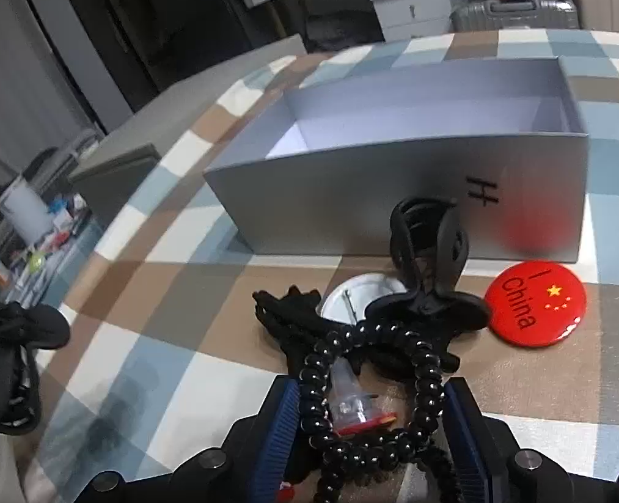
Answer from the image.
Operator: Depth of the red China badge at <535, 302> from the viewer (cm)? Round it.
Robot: 12cm
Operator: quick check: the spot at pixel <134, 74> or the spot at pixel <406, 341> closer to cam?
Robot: the spot at pixel <406, 341>
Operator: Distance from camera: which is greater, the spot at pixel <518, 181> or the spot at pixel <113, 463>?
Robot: the spot at pixel <113, 463>
